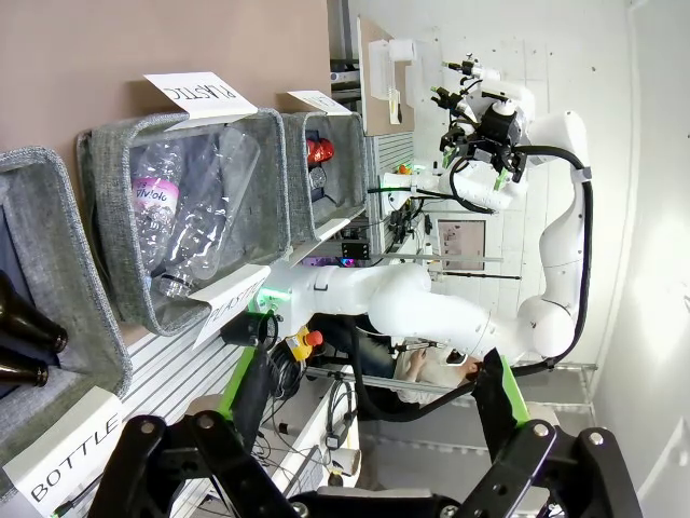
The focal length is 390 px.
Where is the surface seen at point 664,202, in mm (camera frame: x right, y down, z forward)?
(2573, -503, 2369)

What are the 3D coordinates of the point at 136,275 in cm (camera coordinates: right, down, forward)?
(-19.9, 1.0, 33.7)

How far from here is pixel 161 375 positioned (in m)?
0.649

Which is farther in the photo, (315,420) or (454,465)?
(454,465)

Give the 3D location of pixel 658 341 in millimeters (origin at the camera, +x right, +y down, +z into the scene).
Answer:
(2423, 594, 2294)

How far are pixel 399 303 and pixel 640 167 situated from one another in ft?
11.020

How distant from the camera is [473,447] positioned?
9.187 ft

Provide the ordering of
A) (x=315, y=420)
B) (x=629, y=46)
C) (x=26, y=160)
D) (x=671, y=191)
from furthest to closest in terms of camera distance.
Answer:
1. (x=629, y=46)
2. (x=671, y=191)
3. (x=315, y=420)
4. (x=26, y=160)

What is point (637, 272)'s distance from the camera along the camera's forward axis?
2.773m

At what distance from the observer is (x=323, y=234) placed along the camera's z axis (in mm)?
700

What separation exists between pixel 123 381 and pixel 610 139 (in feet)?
12.638

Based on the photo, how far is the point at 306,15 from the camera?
0.765 metres

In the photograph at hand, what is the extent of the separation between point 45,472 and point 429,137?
333.9 cm

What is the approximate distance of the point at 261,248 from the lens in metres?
0.599

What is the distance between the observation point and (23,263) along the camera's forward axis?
276 millimetres

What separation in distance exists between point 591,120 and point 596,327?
6.515ft

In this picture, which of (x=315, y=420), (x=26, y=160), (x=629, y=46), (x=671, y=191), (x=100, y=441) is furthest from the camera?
(x=629, y=46)

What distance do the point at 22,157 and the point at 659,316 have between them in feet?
11.410

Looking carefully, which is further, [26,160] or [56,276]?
[56,276]

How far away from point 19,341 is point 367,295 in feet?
2.284

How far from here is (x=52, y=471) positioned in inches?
8.44

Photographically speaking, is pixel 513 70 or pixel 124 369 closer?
pixel 124 369

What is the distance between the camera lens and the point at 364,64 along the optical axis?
1635 millimetres
